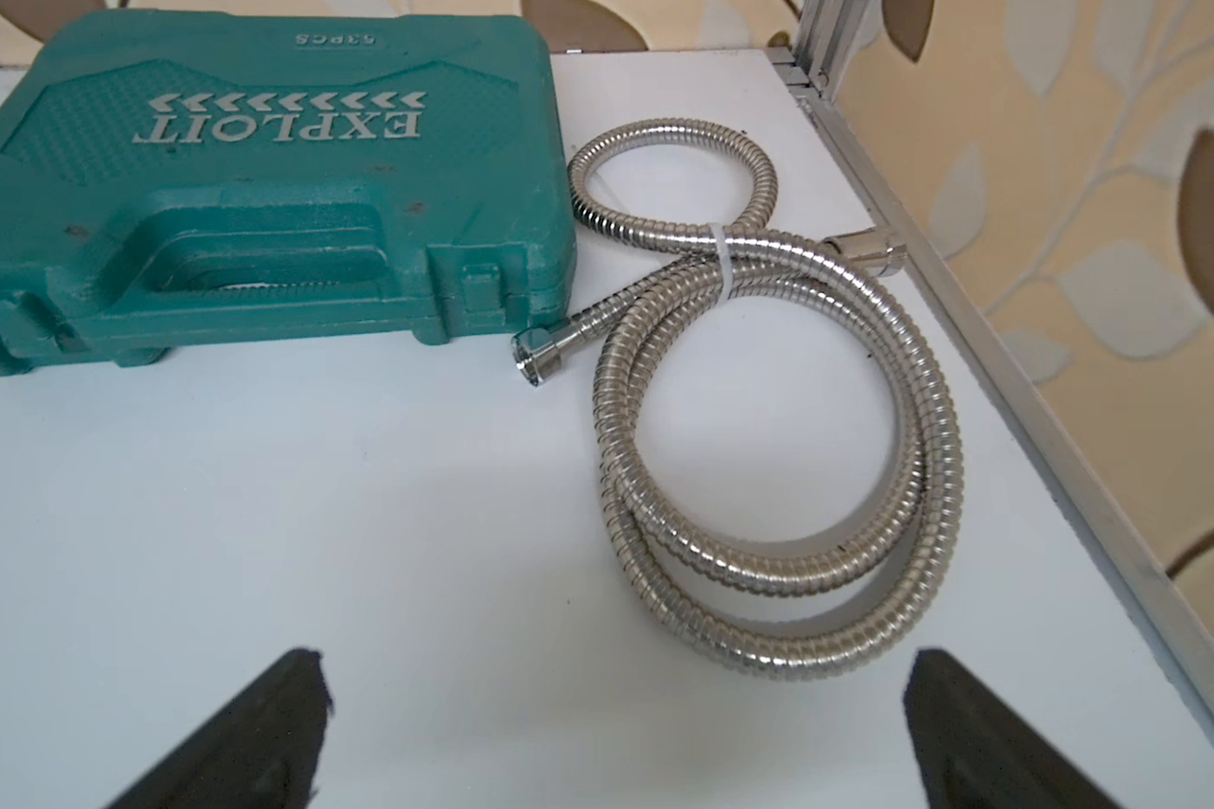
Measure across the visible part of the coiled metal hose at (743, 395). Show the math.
Real span ≈ 29.3 cm
Opposite edges: (608, 133), (877, 655)
Span in the image = √((877 − 608)² + (655 − 133)²) = 587 px
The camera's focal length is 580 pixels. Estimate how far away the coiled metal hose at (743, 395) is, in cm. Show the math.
Depth = focal length × real span / span in the image = 580 × 29.3 / 587 = 29.0 cm
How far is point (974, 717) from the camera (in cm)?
8.4
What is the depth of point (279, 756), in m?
0.083
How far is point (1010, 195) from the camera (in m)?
0.323
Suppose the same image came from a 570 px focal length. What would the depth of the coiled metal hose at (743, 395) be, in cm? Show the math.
Depth = focal length × real span / span in the image = 570 × 29.3 / 587 = 28.5 cm
